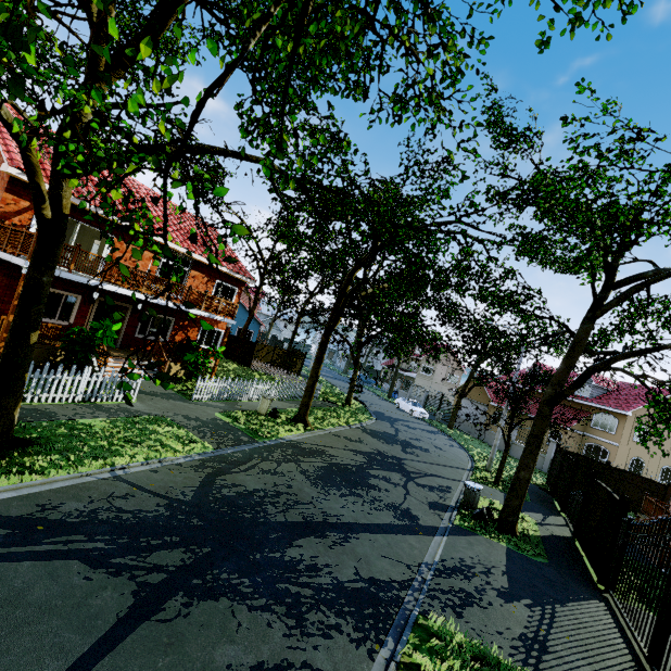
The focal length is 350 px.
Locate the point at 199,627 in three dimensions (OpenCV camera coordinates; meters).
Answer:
(-1.95, 4.16, 4.98)

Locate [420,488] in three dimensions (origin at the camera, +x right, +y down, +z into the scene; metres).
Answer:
(3.41, 6.12, 14.01)

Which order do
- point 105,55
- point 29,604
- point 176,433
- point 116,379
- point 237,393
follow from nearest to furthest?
point 105,55 → point 29,604 → point 176,433 → point 116,379 → point 237,393

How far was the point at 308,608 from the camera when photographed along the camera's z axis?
5.97 metres

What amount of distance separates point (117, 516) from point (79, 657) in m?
2.89

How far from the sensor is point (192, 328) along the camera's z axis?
69.4 ft

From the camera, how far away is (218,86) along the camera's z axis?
2.24 meters

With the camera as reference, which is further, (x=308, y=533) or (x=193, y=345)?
(x=193, y=345)

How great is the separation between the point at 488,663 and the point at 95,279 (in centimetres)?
1684

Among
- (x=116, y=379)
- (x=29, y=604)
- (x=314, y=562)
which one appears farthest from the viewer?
(x=116, y=379)

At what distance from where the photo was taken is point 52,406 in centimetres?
1034

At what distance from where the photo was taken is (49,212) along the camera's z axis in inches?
282

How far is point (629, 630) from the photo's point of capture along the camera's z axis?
8.03 meters

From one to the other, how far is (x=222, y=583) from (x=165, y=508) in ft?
7.72

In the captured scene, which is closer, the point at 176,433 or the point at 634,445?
the point at 176,433

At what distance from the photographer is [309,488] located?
10701 mm

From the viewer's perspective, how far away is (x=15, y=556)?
5153 millimetres

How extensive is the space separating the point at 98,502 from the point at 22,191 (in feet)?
41.1

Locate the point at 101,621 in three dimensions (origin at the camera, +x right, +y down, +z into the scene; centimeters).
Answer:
(-309, 378, 460)

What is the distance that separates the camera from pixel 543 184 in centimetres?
1067

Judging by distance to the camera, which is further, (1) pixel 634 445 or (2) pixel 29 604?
(1) pixel 634 445

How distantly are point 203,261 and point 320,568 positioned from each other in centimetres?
1715

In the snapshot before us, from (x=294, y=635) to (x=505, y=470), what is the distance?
2080 cm
